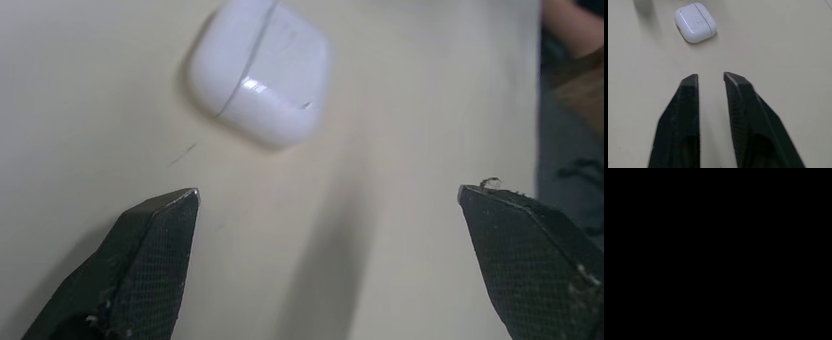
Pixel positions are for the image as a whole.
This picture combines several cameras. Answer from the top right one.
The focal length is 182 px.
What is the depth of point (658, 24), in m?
0.232
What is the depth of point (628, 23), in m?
0.227
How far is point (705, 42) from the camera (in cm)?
22.7
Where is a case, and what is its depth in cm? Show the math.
Pixel: (695, 22)
Edges: (688, 4), (702, 40)
Apparent span = √((702 − 688)² + (40 − 4)²) = 39 px
Physical span ≈ 4.9 cm
Distance from the camera = focal length × physical span ÷ apparent span = 182 × 4.9 ÷ 39 = 22.9 cm
